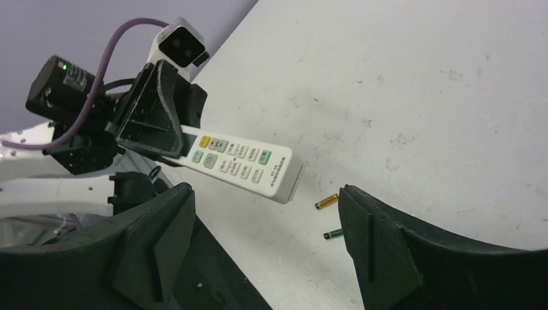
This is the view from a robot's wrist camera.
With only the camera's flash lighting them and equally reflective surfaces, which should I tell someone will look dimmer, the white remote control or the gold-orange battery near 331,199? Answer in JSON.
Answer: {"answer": "the gold-orange battery"}
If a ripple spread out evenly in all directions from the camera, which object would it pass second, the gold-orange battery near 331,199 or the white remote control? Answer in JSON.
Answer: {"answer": "the gold-orange battery"}
